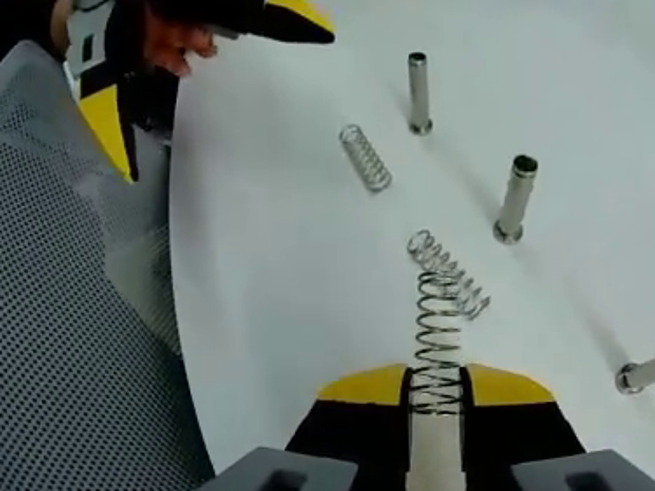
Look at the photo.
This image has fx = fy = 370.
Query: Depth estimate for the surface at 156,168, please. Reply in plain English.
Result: The surface at 156,168 lies at roughly 29.3 cm from the camera.
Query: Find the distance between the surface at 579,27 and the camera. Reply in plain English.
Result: The surface at 579,27 appears at a camera distance of 27.4 cm.
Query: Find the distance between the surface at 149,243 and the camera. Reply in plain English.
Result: The distance between the lens and the surface at 149,243 is 26.4 cm.
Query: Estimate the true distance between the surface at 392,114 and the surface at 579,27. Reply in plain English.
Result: The surface at 392,114 and the surface at 579,27 sit about 25.1 cm from each other.
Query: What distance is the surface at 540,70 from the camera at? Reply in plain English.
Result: Relative to the camera, the surface at 540,70 sits at a depth of 24.8 cm.
